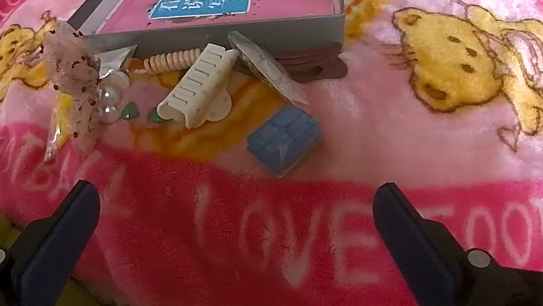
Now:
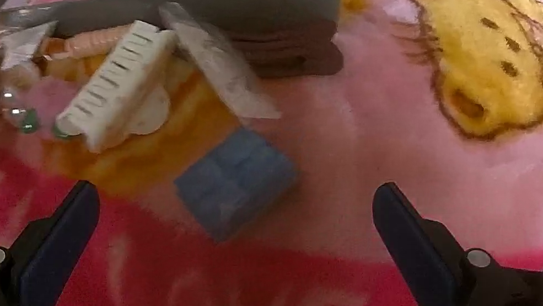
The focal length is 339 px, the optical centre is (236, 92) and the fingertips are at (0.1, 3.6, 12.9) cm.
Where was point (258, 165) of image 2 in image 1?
[300, 125]
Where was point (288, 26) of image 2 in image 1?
[308, 48]
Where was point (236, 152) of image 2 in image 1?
[285, 118]
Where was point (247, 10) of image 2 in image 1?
[279, 38]
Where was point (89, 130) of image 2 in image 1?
[186, 111]
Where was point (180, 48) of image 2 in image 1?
[242, 61]
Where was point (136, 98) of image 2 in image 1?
[212, 94]
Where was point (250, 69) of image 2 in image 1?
[287, 74]
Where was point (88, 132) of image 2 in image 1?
[185, 113]
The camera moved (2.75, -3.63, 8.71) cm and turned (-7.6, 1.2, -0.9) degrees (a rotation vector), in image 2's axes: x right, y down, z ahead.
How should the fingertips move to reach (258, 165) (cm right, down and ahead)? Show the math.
Match in image 1: (300, 125)
Lens distortion: small
With the camera's turn undone = (300, 125) rotated by (7.6, -1.2, 0.9) degrees = (292, 81)
Parallax in y = 81 − 165 = -84 px
Pixels from centre = 81 − 92 = -11 px
Depth = (focal length × move down − pixels from centre × move ahead) ÷ parallax = (339 × (-3.63) − (-11) × 8.71) ÷ (-84) = (-1230.57 − (-95.81)) ÷ (-84) = -1134.76 ÷ (-84) = 13.5 cm
Right of the camera = (x − centre x) × depth ÷ focal length = (258 − 236) × 13.5 ÷ 339 = 0.9 cm
Down from the camera = (y − centre y) × depth ÷ focal length = (165 − 92) × 13.5 ÷ 339 = 2.9 cm
From the fingertips = (right, down, depth) − fingertips = (0.9, 2.9, 13.5) − (0.1, 3.6, 12.9) = (0.8, -0.7, 0.6) cm
If I closed now, would that point be between the fingertips? maybe
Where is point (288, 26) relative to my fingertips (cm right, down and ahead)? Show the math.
Match in image 1: (308, 48)
Lens distortion: small
With the camera's turn undone = (308, 48) rotated by (7.6, -1.2, 0.9) degrees = (303, 3)
Parallax in y = 3 − 26 = -23 px
Pixels from centre = 3 − 92 = -89 px
Depth = (focal length × move down − pixels from centre × move ahead) ÷ parallax = (339 × (-3.63) − (-89) × 8.71) ÷ (-23) = (-1230.57 − (-775.19)) ÷ (-23) = -455.38 ÷ (-23) = 19.8 cm
Right of the camera = (x − centre x) × depth ÷ focal length = (288 − 236) × 19.8 ÷ 339 = 3.0 cm
Down from the camera = (y − centre y) × depth ÷ focal length = (26 − 92) × 19.8 ÷ 339 = -3.9 cm
From the fingertips = (right, down, depth) − fingertips = (3.0, -3.9, 19.8) − (0.1, 3.6, 12.9) = (2.9, -7.5, 6.9) cm
If I closed now, would that point be between the fingertips? no
